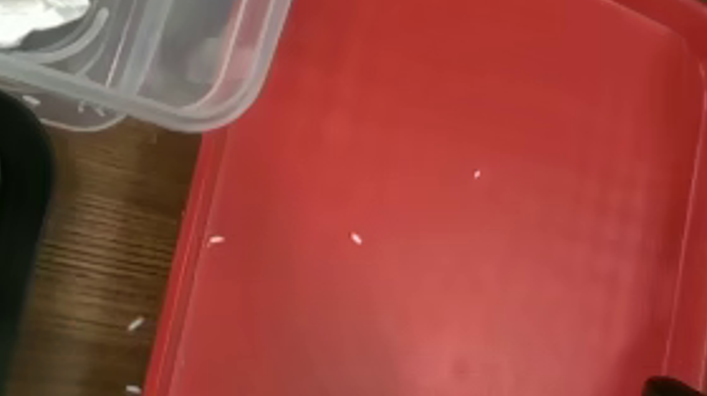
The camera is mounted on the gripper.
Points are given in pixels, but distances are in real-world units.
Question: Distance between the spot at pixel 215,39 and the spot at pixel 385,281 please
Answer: 0.170 m

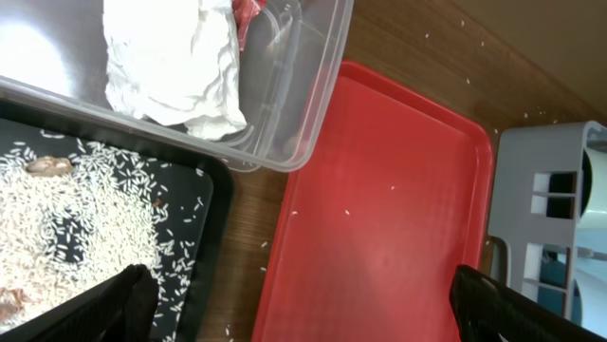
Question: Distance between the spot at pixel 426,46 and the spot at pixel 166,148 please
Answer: 0.347 m

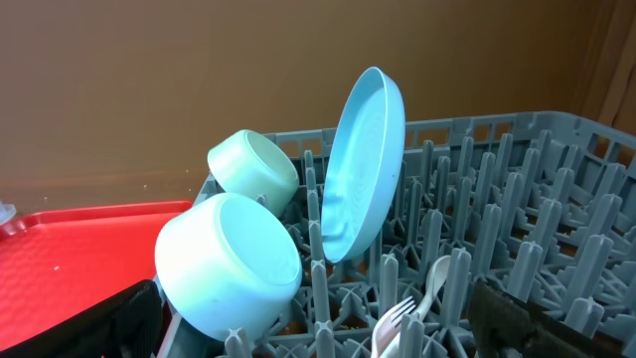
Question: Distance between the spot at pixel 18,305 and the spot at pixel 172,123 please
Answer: 0.349 m

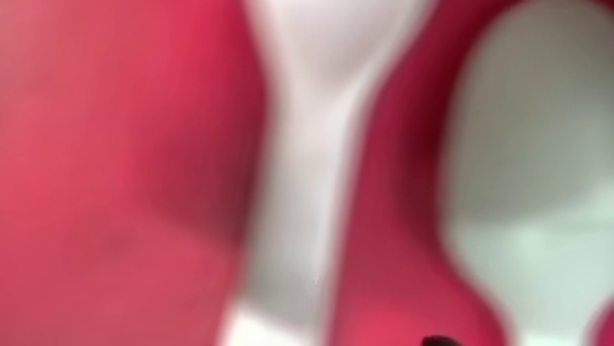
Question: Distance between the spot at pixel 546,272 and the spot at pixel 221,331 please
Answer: 0.058 m

